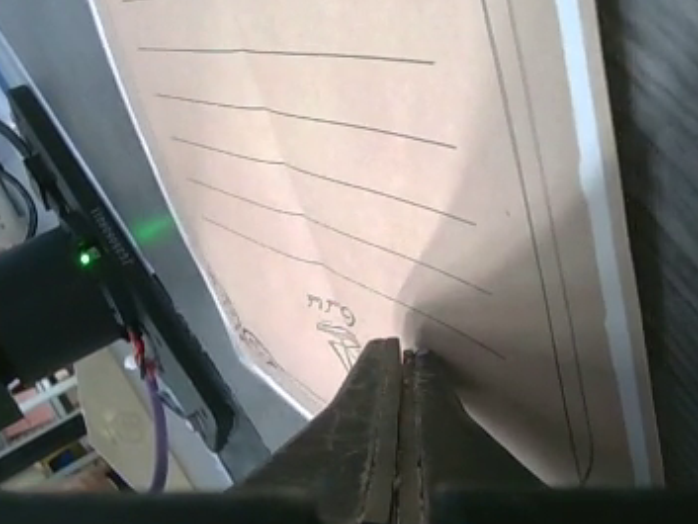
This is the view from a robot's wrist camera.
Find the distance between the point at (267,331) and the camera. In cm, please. 23.1 cm
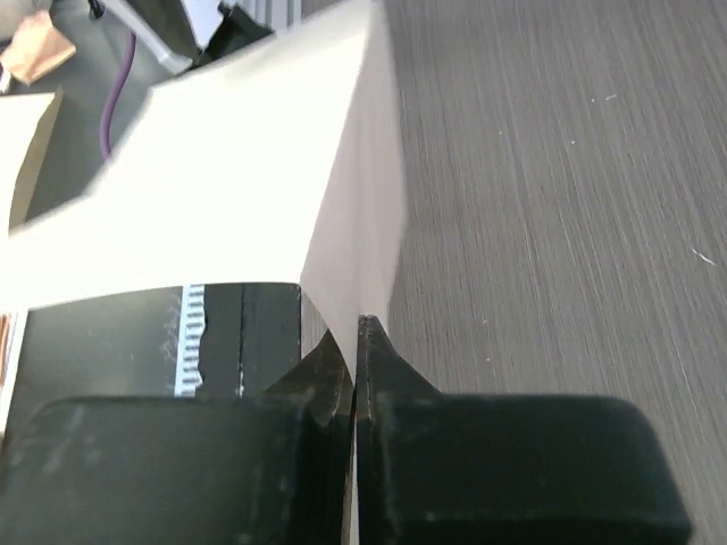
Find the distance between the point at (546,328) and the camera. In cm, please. 39.7 cm
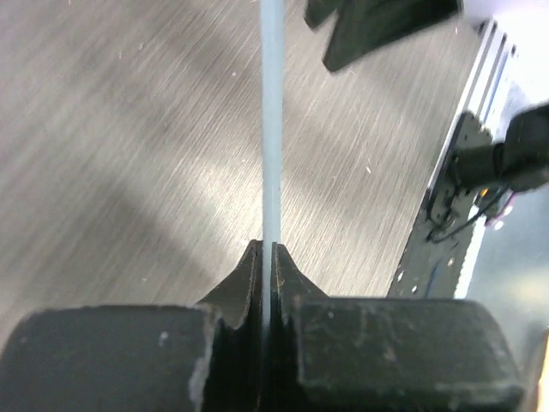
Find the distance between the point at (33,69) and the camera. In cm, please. 26.7 cm
